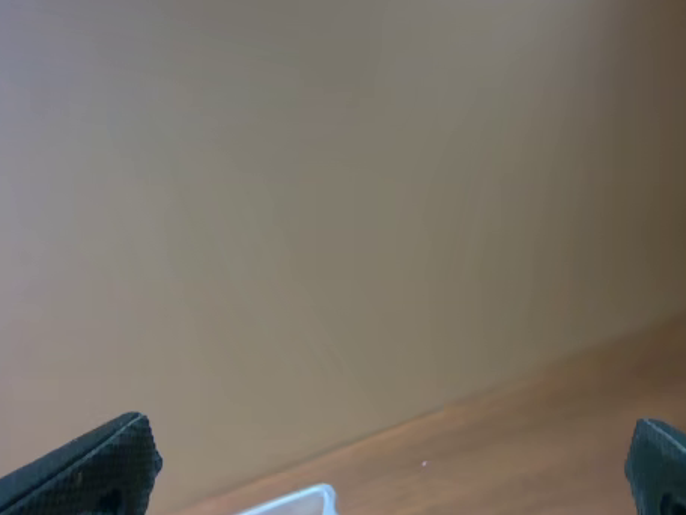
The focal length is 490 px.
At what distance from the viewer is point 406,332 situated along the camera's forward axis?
0.651 meters

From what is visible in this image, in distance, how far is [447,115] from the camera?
1.926 ft

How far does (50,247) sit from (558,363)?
0.690 metres

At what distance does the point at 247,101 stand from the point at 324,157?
0.112m

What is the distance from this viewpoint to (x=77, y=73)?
61.1 centimetres

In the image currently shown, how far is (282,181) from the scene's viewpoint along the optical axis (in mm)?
620

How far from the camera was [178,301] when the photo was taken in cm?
66.7

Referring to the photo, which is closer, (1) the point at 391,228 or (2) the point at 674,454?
(2) the point at 674,454

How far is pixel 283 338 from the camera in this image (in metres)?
0.667

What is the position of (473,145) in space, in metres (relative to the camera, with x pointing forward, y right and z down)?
(0.593, 0.162, -0.139)

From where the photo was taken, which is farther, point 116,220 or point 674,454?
point 116,220

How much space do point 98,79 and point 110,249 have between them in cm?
20.8

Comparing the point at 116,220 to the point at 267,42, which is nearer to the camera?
the point at 267,42

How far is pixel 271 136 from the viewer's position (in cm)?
60.9

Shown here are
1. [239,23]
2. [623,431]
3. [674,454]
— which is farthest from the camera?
[239,23]

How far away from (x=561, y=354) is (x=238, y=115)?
52.4 cm

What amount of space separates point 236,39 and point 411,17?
0.207 m

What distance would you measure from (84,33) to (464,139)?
46.5 centimetres

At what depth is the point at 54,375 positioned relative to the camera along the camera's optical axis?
0.707 m

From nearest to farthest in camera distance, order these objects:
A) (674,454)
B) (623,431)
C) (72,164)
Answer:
(674,454) < (623,431) < (72,164)

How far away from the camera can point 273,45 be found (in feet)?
1.920

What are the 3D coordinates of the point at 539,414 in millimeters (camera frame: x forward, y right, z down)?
(562, 236, 188)

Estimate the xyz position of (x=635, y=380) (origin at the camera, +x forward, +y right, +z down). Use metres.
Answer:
(0.538, 0.344, 0.144)
